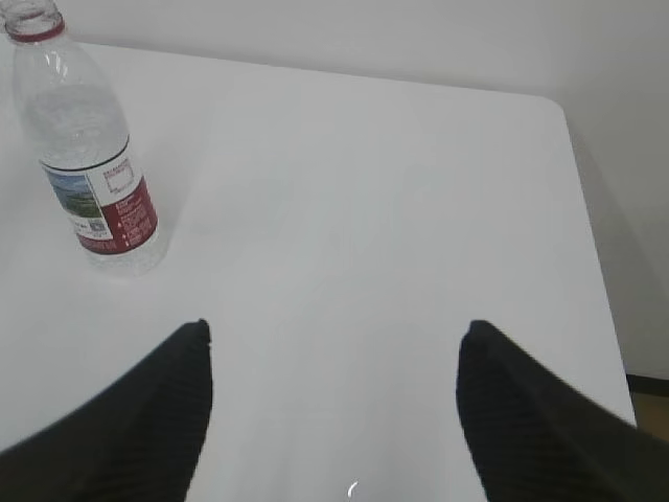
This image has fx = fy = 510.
Determine the distance from the spot at [117, 243] to the spot at [387, 350].
A) 36.7 centimeters B) 22.4 centimeters C) 13.7 centimeters
B

depth of the spot at [117, 243]
A) 39.7 centimeters B) 85.0 centimeters
A

How far does the camera sit from the spot at [387, 350]?
A) 25.5 centimeters B) 62.6 centimeters C) 40.0 centimeters D) 98.1 centimeters
C

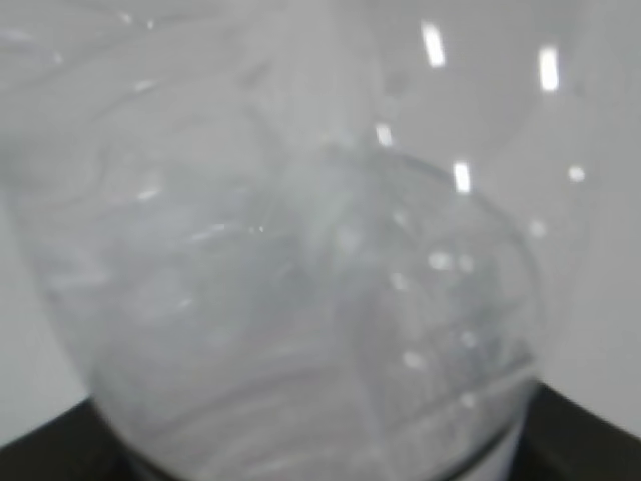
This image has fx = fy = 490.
Determine the distance from the spot at [577, 339] to the spot at [616, 165].
A) 13.7 centimeters B) 9.3 centimeters
B

depth of the spot at [602, 310]
A) 5.4 centimeters B) 11.2 centimeters C) 23.1 centimeters
C

How far does the camera sit from the spot at [616, 165]?
A) 42.6 centimeters B) 25.6 centimeters
B

